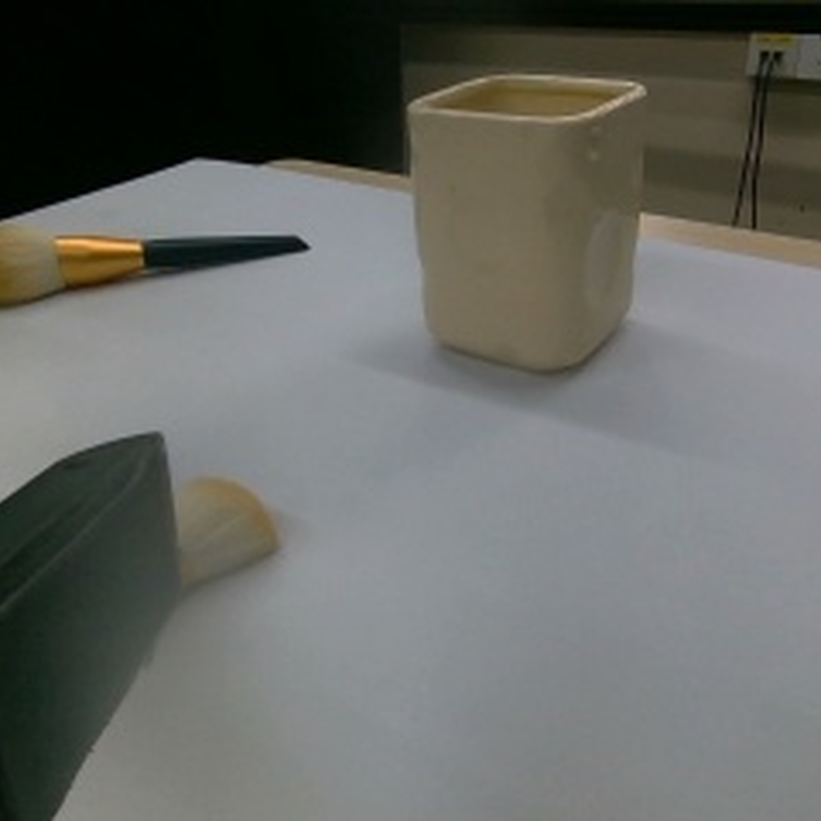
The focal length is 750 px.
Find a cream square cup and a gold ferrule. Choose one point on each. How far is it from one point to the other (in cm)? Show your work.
Cream square cup: pixel (525, 145), depth ≈ 27.0 cm
Gold ferrule: pixel (97, 258), depth ≈ 42.8 cm
Offset across the image ≈ 23.5 cm
Depth offset = 42.8 - 27.0 = 15.8 cm
Straight-line distance = sqrt(offset across the image^2 + depth offset^2) = sqrt(23.5^2 + 15.8^2) = 28.3 cm
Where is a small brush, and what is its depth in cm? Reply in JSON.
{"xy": [18, 265], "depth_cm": 40.6}
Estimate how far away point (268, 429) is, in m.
0.302
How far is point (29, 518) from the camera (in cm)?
6.8
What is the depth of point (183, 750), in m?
0.184
